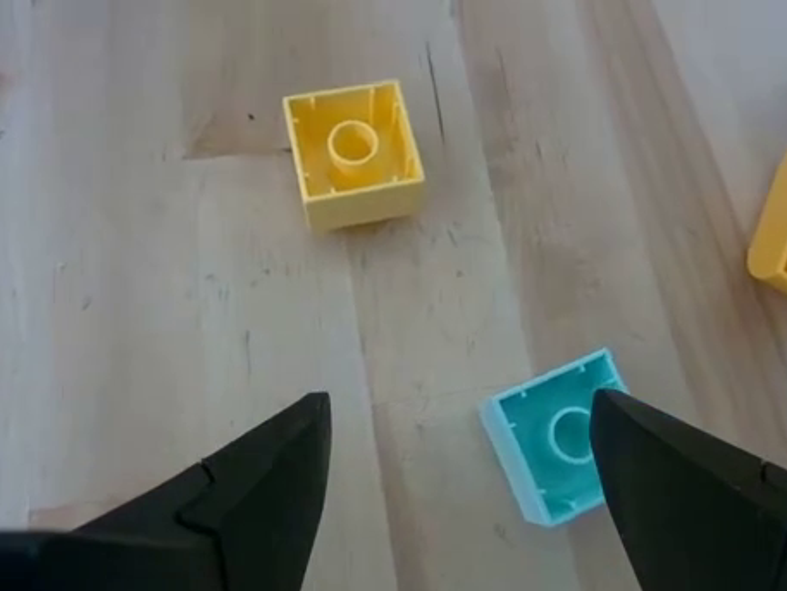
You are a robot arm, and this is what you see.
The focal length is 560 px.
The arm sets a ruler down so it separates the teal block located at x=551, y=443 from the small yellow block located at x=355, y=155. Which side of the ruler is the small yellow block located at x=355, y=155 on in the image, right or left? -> Left.
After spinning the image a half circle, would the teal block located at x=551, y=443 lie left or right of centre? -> Left.
